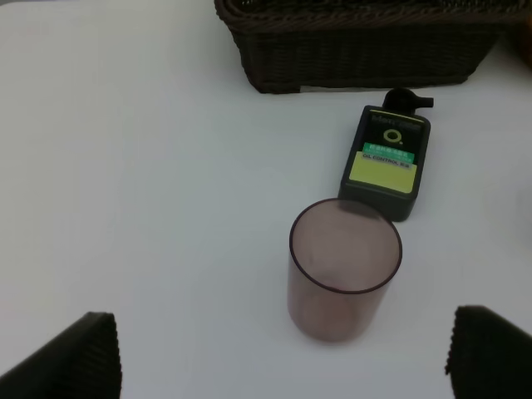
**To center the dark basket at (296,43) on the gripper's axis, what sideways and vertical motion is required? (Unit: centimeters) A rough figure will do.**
2 cm right, then 3 cm up

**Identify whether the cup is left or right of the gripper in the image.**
Right

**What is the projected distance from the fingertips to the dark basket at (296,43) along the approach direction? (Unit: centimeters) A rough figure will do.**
39 cm

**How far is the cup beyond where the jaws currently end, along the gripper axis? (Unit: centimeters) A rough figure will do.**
22 cm

